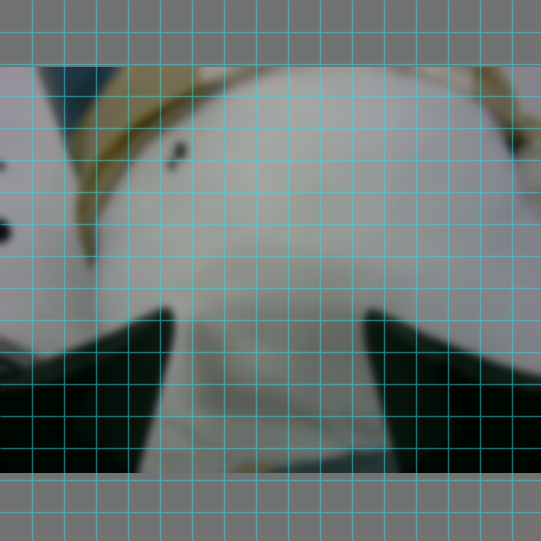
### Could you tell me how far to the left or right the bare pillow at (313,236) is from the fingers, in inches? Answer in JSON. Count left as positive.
{"left_in": -1.0}

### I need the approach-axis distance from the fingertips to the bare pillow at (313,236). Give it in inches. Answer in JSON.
{"estimate_in": 1.2}

